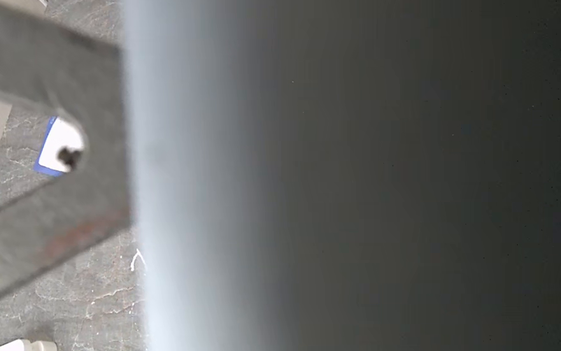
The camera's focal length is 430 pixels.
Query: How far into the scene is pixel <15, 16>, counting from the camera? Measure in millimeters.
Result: Around 53 millimeters.
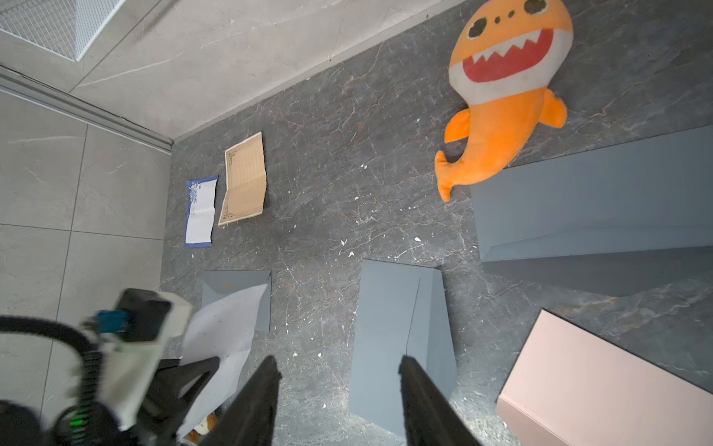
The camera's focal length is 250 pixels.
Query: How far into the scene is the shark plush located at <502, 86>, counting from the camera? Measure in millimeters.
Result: Around 292 millimeters.
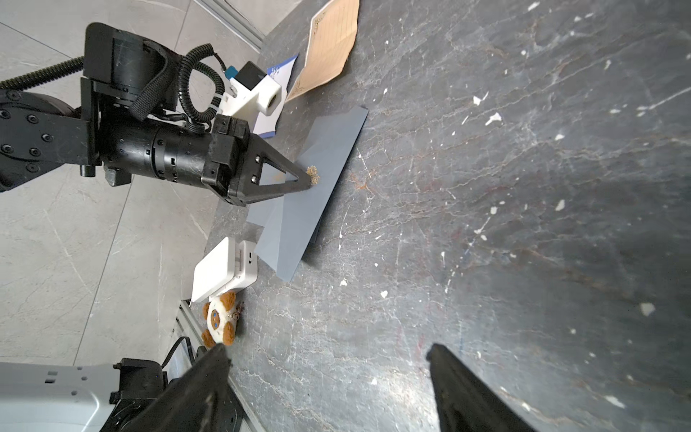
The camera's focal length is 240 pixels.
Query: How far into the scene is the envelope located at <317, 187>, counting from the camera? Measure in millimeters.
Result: Around 305 millimeters.
